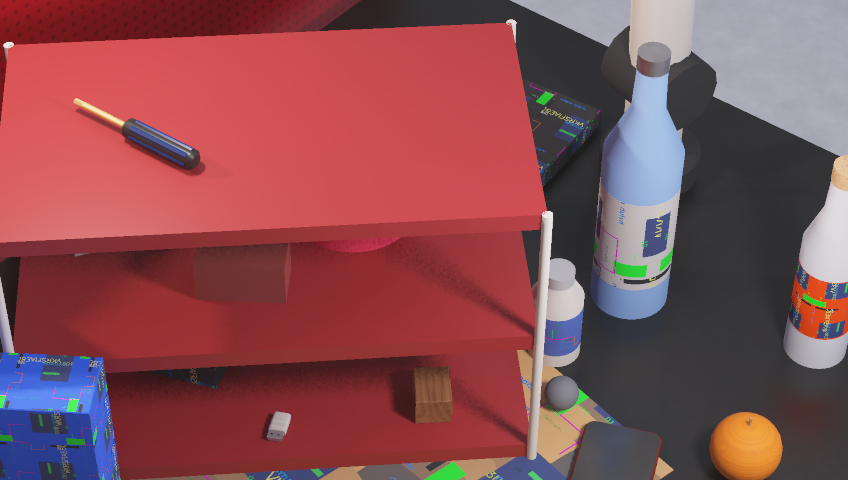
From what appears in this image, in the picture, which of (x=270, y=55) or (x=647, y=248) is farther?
(x=647, y=248)

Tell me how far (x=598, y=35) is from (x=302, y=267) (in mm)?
2130

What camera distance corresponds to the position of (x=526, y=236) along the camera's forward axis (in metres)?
2.08

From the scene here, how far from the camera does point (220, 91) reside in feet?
5.81

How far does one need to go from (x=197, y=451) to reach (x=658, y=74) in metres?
0.54

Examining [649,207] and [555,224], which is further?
[555,224]

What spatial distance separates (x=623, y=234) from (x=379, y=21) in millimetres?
541

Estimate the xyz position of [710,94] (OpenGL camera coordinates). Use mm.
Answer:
(290, 147, -2064)

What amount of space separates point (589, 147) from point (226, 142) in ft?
1.89

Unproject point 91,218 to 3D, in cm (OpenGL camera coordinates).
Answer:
(-26.9, 1.7, -165.2)

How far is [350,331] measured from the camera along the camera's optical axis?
5.770ft

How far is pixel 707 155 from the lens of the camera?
217.4 cm

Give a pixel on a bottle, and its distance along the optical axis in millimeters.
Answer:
(638, 197), 1885 millimeters

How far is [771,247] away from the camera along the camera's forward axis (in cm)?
207.1

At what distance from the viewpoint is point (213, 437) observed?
1857mm

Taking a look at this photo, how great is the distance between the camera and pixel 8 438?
1685 mm

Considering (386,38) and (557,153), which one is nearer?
(386,38)

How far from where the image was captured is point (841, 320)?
1.91 meters

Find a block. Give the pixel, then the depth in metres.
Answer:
(243,273), 1.760 metres
